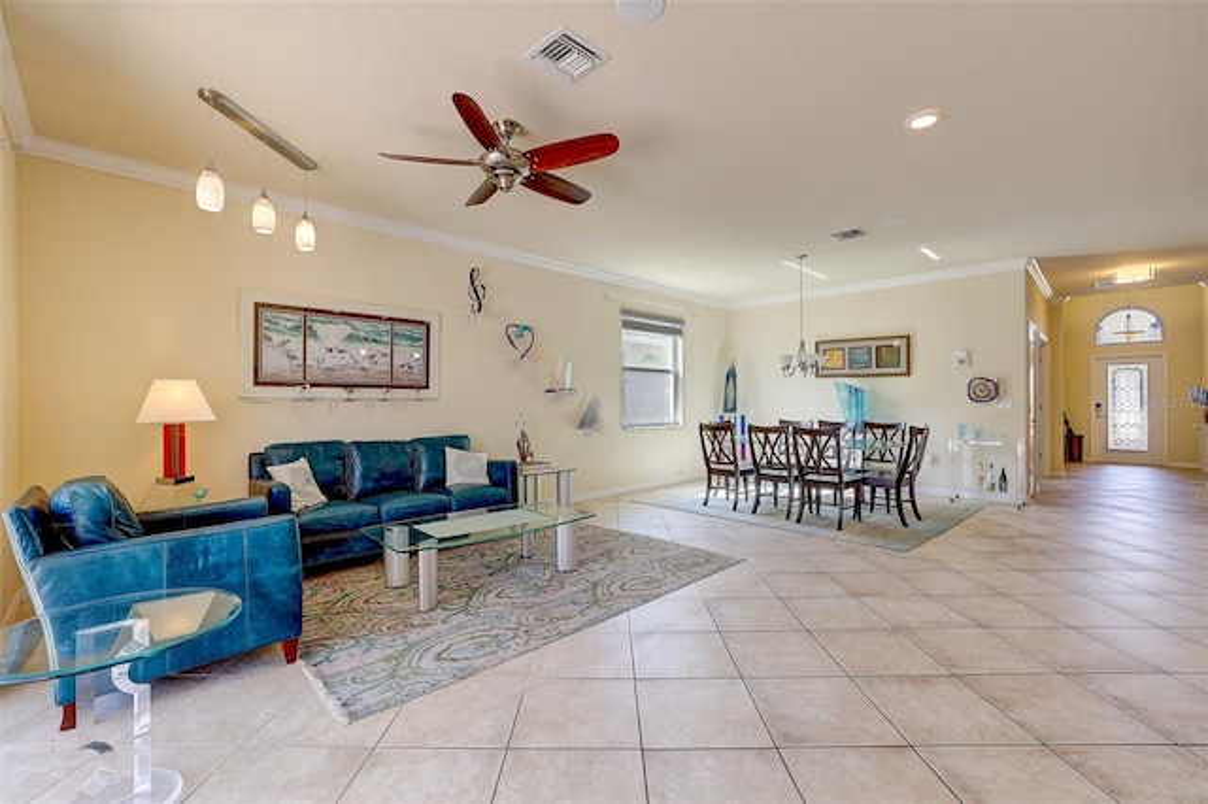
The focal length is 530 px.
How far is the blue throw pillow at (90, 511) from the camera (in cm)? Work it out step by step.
Edge pixels: (50, 512), (135, 512)
True size: about 33.8 cm
Size in the image = 135 - 50 = 85 px
Distance from the camera = focal length * true size / size in the image = 530 * 33.8 / 85 = 210.8 cm
